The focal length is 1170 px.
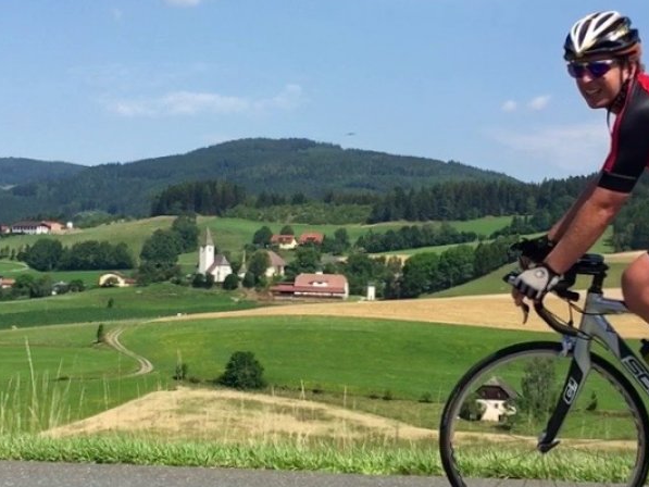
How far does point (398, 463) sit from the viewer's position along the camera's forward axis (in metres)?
6.51

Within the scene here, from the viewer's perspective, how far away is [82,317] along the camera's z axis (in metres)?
75.4

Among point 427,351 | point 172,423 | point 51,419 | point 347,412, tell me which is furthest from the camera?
point 427,351

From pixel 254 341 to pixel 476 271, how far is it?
938 inches

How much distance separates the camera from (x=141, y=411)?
1977 cm

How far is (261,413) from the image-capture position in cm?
1552

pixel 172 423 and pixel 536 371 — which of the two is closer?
pixel 536 371

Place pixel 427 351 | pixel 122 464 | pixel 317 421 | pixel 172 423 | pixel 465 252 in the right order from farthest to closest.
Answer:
pixel 465 252, pixel 427 351, pixel 317 421, pixel 172 423, pixel 122 464

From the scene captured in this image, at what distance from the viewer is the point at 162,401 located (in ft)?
68.0

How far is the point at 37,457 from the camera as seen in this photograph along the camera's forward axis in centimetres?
679

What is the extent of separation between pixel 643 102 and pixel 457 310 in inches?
2138

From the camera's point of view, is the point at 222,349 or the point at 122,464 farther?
the point at 222,349

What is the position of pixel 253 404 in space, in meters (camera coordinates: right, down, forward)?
(-1.23, 2.80, 20.24)

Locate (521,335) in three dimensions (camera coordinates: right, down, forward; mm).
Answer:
(9423, 4404, 56176)

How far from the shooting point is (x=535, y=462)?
217 inches

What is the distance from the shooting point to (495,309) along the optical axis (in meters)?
57.9

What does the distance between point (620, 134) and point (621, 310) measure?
85 cm

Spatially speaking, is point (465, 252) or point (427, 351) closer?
point (427, 351)

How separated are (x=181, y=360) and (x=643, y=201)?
17.6 meters

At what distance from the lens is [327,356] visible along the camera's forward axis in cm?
5119

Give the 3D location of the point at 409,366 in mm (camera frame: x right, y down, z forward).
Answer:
(3371, 4911, 46564)

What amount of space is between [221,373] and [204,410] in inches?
1137

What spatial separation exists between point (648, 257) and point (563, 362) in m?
0.81
